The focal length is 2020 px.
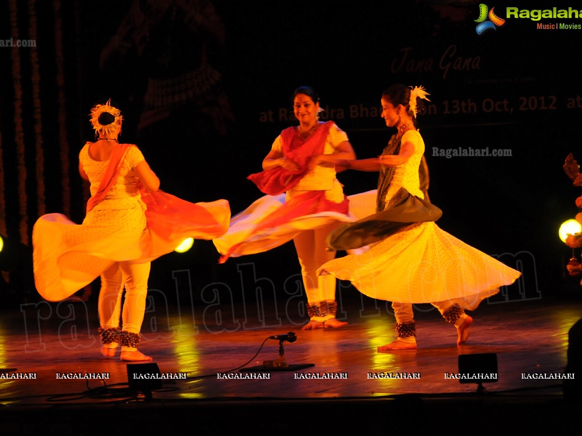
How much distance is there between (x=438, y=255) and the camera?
455 inches

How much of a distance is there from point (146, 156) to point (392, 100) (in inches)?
315

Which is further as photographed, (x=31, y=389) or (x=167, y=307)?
(x=167, y=307)

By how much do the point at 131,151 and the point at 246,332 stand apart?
312 cm

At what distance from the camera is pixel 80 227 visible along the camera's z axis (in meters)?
12.1

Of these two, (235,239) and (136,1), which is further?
(136,1)

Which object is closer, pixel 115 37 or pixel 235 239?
pixel 235 239

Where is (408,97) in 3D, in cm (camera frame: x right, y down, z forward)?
(69, -71, 1180)

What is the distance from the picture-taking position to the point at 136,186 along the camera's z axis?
39.1 feet

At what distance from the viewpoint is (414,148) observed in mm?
11766

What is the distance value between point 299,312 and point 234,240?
2.58 m

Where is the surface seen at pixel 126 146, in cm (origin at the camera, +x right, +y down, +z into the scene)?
(-96, -41, 1172)

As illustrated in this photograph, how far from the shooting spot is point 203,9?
18.6 meters

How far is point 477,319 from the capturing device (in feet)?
48.7

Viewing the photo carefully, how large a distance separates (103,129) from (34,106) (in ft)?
28.3

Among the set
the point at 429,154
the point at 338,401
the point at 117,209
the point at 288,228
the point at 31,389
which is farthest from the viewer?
the point at 429,154

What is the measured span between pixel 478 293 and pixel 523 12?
19.8ft

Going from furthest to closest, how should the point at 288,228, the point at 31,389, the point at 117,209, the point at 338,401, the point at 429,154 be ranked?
the point at 429,154 > the point at 288,228 > the point at 117,209 > the point at 31,389 > the point at 338,401

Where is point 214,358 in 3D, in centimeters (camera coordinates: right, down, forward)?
(-44, 81, 1163)

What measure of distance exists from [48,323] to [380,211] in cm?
528

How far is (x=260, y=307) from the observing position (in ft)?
59.8

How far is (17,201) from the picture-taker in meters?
20.6

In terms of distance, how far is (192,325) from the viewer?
1568cm
